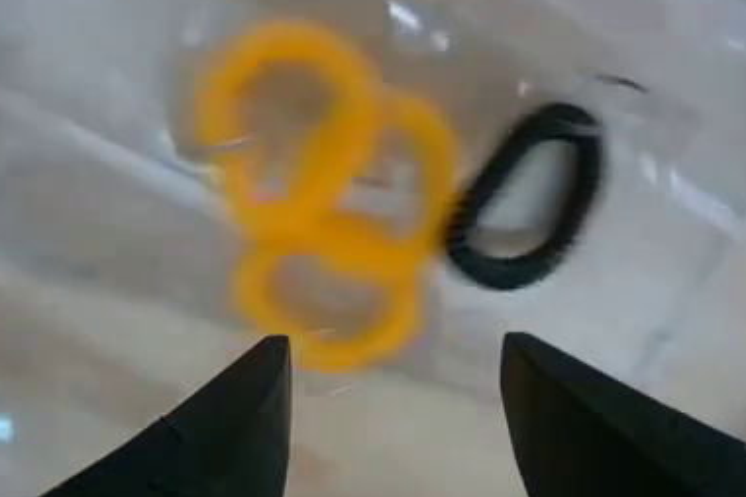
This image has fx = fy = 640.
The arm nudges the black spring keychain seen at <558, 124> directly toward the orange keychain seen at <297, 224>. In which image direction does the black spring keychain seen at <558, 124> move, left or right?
left
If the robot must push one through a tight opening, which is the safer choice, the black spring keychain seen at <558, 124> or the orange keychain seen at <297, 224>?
the black spring keychain
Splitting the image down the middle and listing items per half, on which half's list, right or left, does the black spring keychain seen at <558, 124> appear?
right
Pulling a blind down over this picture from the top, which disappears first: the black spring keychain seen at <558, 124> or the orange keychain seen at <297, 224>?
the black spring keychain
